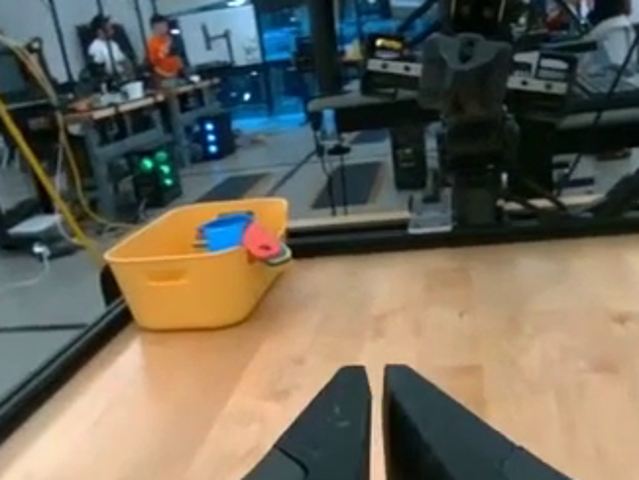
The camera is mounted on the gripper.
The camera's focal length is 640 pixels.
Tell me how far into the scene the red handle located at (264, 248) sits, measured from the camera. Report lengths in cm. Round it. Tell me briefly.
Approximately 63cm.
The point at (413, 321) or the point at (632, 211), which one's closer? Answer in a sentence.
The point at (413, 321) is closer.
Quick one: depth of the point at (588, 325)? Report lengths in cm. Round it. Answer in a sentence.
It's 51cm away.
